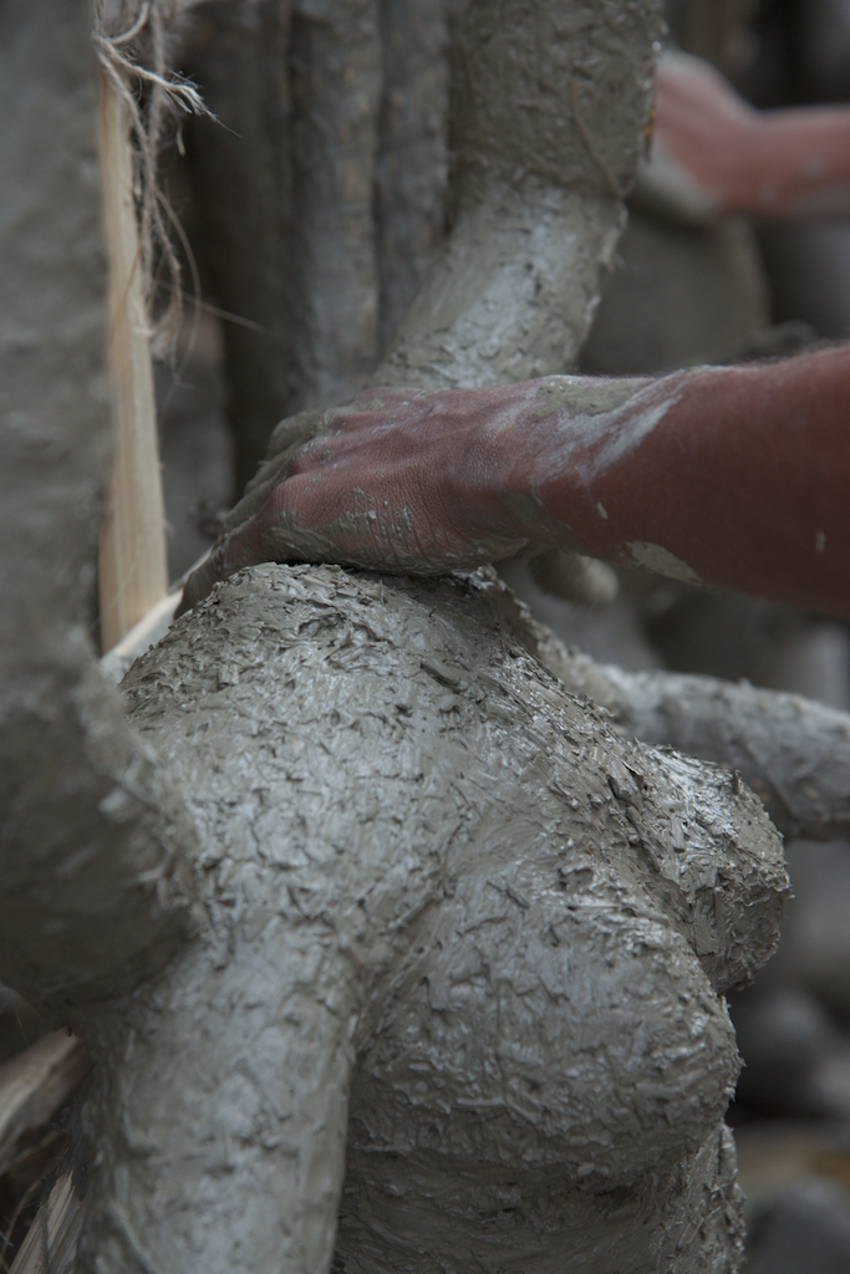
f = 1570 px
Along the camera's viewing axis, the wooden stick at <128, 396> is 27.1 inches out.
